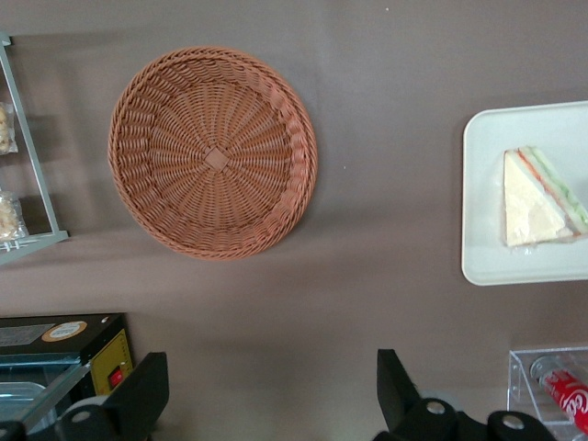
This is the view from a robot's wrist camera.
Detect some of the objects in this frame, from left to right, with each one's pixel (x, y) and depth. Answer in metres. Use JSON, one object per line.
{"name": "plastic wrapped snack", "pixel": [7, 144], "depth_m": 0.478}
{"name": "plastic wrapped snack", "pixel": [12, 226], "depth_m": 0.493}
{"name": "light blue metal rack", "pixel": [13, 250], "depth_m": 0.516}
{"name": "round wicker basket", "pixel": [211, 152], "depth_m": 0.534}
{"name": "clear acrylic box", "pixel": [525, 395], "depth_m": 0.609}
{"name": "sandwich", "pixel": [539, 208], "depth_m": 0.526}
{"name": "white square plate", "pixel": [559, 130], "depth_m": 0.504}
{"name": "red soda bottle", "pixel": [571, 393], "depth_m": 0.536}

